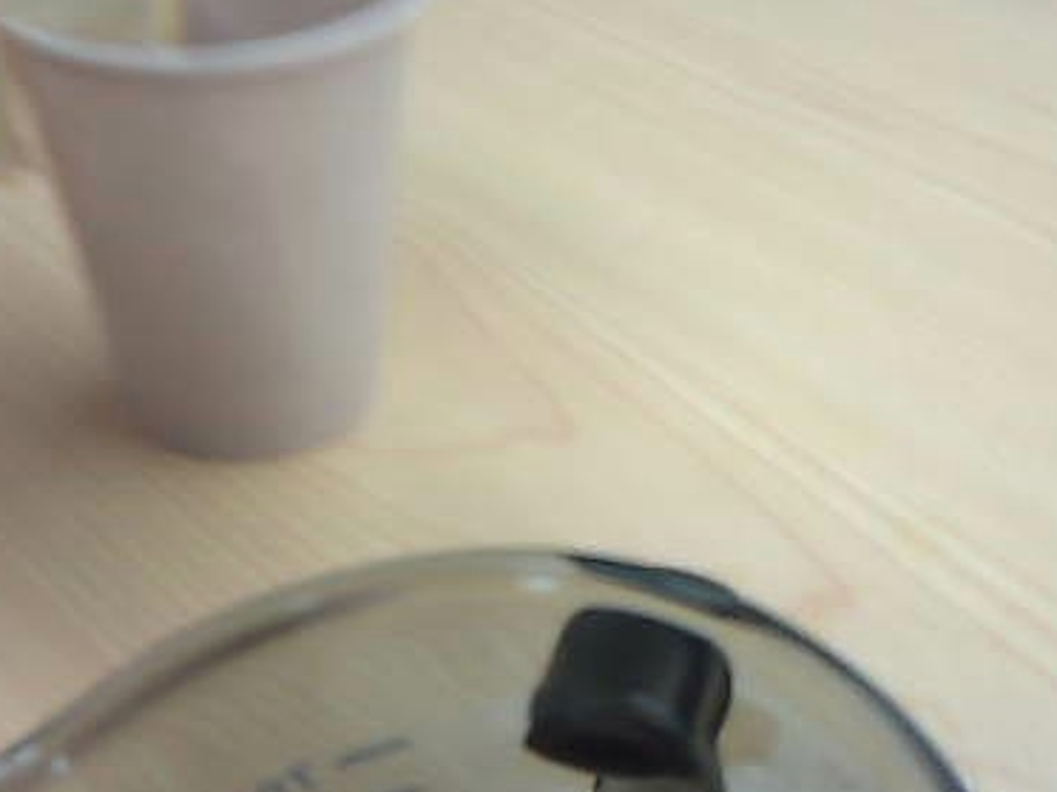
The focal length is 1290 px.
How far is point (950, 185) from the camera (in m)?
0.388
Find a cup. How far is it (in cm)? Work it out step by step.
Position in the image: (223, 160)
Edges: (50, 154), (391, 199)
Apparent span = sqrt((391 - 50)^2 + (199 - 154)^2) = 344 px
Real span: about 5.9 cm
Depth = focal length * real span / apparent span = 1290 * 5.9 / 344 = 22.1 cm
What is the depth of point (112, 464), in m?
0.261
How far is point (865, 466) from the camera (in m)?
0.281
